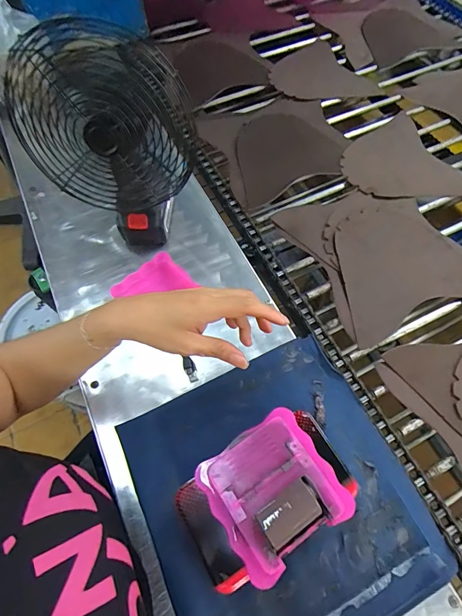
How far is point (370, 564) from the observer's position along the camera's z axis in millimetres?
404

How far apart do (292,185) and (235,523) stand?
1.847 feet

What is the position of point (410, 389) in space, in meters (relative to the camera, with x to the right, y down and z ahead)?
(0.247, 0.111, 0.500)

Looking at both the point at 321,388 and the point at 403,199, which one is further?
the point at 403,199

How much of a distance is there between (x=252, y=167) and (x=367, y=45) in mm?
481

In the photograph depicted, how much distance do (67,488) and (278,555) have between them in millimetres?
178

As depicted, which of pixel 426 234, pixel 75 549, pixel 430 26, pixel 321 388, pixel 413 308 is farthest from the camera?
pixel 430 26

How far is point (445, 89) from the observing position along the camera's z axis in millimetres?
802

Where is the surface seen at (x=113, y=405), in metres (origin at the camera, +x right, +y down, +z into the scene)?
(-0.161, 0.133, 0.505)

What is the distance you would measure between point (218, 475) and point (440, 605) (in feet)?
0.964

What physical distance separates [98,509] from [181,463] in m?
0.172

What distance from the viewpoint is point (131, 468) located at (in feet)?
1.475

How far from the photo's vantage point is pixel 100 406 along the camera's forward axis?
50.2cm

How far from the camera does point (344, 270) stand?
591mm

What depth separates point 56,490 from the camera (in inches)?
10.80

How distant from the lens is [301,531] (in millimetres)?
318

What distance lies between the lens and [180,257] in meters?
0.604

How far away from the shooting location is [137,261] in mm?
579

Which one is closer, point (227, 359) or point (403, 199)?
point (227, 359)

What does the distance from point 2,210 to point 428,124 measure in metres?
1.592

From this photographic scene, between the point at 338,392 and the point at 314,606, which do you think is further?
the point at 338,392

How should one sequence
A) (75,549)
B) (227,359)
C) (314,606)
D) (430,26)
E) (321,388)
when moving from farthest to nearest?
(430,26) → (321,388) → (314,606) → (227,359) → (75,549)

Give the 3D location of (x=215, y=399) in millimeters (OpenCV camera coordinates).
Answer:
(-20, 119, 480)
